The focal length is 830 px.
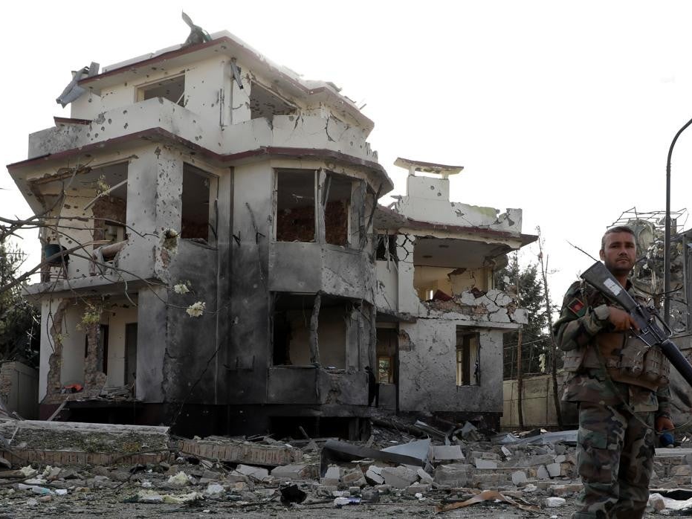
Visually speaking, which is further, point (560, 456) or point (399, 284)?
point (399, 284)

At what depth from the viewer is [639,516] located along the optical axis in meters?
4.22

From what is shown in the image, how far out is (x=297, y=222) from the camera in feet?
67.7

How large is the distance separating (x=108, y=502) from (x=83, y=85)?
1515 centimetres

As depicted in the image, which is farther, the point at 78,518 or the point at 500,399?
the point at 500,399

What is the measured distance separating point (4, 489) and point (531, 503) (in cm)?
549

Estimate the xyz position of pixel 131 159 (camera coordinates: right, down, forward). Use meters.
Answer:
(-4.38, -2.05, 17.23)

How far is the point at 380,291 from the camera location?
22606mm

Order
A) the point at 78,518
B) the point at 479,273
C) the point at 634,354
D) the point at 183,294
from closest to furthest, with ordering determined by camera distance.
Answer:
the point at 634,354 → the point at 78,518 → the point at 183,294 → the point at 479,273

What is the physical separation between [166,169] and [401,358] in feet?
30.3

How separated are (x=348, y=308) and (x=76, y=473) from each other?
360 inches

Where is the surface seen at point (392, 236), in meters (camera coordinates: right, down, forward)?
(1.31, -0.65, 23.72)

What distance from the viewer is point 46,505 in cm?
767

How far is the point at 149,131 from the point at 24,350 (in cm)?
1176

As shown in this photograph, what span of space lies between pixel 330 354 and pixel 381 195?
406 cm

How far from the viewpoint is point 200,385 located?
17.2 m

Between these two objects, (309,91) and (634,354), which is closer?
(634,354)

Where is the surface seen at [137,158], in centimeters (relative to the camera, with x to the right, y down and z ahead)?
(-426, -207, 1716)

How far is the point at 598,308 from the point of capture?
4.22m

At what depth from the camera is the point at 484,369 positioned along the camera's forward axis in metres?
24.5

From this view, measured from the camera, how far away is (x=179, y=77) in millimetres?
19968

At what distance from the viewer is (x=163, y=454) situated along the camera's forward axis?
1185cm

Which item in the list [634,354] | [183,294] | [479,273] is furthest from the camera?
[479,273]
